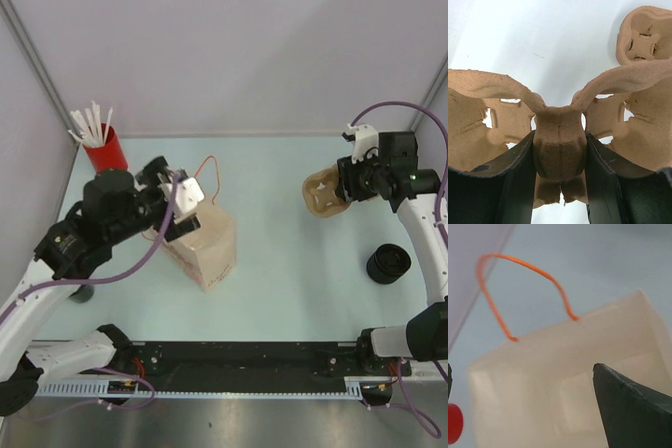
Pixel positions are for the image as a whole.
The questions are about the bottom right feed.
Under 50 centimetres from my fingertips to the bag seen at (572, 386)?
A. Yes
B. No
A.
